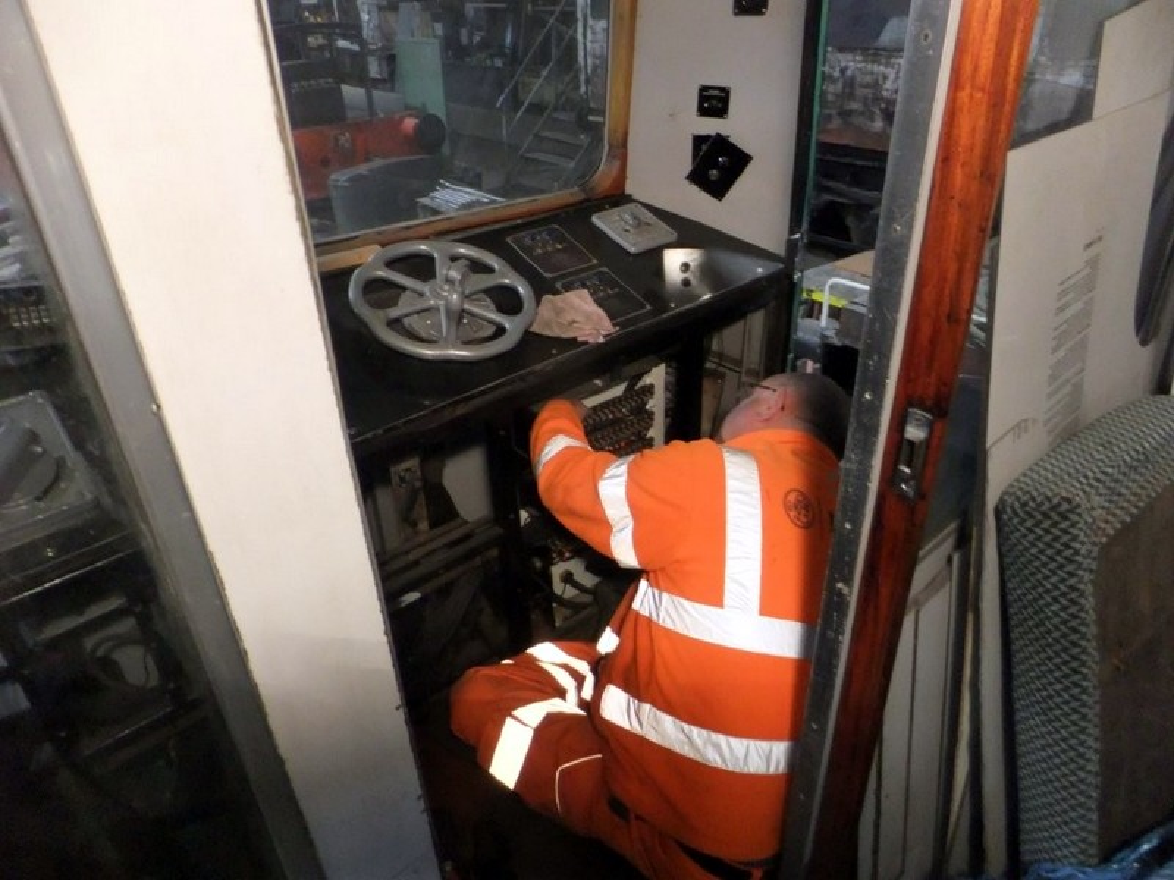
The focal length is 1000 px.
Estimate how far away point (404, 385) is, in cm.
188.7
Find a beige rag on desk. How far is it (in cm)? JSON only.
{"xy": [571, 317], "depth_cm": 210.3}
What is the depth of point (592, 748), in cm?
192.5
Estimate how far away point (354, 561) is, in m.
1.394
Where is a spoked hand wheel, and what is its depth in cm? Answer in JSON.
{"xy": [442, 301], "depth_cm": 204.6}
